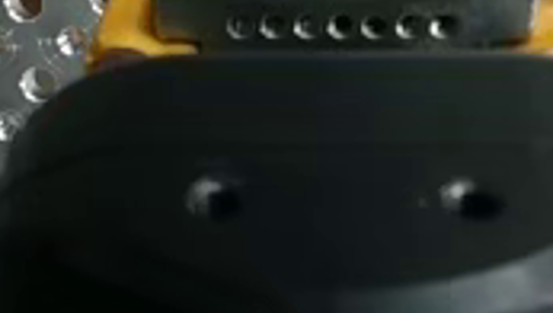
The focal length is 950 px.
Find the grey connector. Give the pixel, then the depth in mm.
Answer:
(346, 7), 125 mm

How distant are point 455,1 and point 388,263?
2.34 inches

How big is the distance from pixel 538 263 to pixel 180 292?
2.8cm

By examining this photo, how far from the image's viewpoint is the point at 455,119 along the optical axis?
0.286 ft

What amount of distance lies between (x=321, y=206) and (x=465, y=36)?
56 millimetres

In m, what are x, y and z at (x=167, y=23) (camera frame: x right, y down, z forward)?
(-0.014, -0.018, 0.128)

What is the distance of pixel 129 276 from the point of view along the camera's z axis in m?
0.076

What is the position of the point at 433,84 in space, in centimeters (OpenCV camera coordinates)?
(1.5, -0.7, 9.2)

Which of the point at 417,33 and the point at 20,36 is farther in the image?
the point at 20,36

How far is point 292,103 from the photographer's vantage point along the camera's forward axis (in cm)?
9.0

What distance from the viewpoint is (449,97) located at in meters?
0.090

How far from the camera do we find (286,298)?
0.237 ft

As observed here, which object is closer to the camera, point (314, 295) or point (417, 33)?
point (314, 295)

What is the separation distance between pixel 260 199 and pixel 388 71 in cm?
2.2

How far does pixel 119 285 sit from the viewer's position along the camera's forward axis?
7.6 centimetres

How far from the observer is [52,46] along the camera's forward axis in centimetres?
23.7

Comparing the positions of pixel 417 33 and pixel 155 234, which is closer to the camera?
pixel 155 234

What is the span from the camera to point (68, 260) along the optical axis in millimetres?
79
